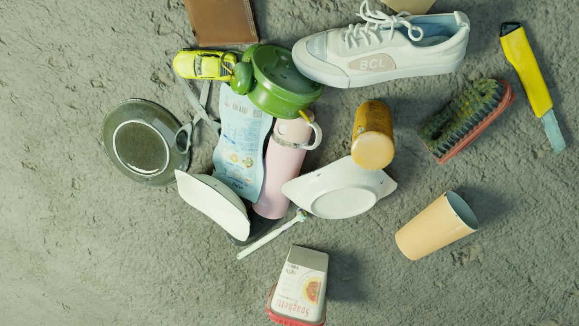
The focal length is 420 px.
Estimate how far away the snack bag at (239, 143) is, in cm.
69.8
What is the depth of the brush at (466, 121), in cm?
62.3
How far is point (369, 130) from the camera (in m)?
0.58
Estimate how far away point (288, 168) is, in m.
0.67
